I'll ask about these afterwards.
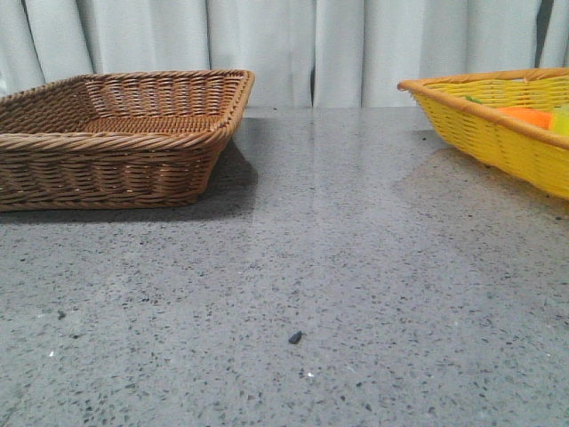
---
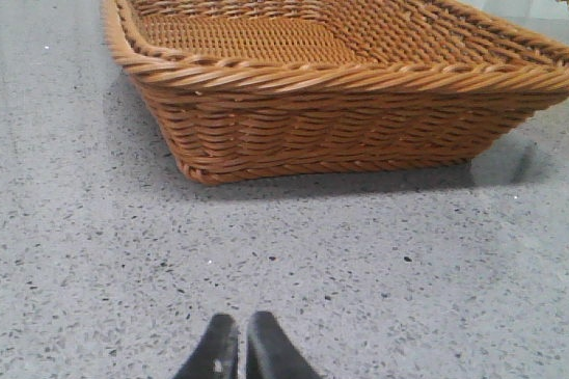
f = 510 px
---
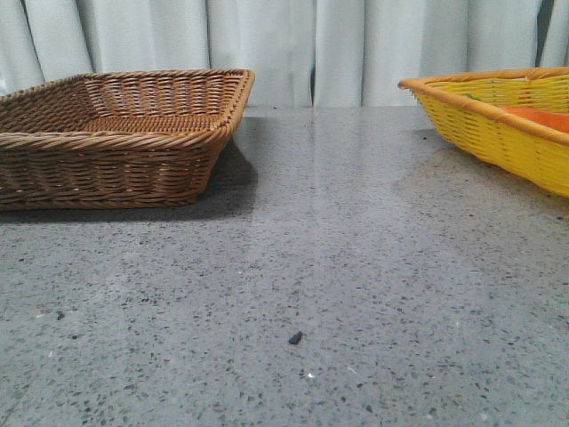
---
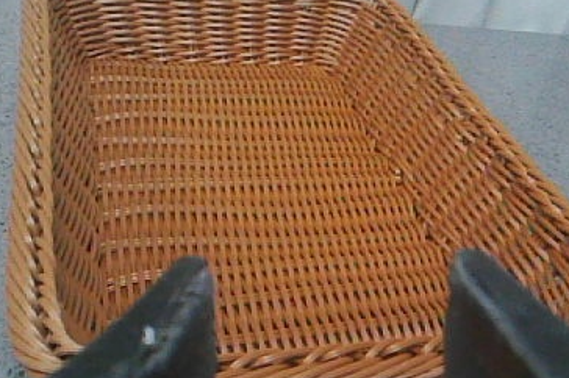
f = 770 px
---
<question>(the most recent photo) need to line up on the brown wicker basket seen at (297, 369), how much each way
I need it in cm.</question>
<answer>left by 0.8 centimetres and down by 8.7 centimetres</answer>
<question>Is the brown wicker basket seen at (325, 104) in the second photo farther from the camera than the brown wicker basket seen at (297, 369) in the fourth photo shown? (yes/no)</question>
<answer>no</answer>
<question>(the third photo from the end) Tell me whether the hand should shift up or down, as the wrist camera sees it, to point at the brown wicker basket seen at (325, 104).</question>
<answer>up</answer>
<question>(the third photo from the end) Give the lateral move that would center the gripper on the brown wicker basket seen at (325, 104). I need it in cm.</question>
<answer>right by 3.7 centimetres</answer>
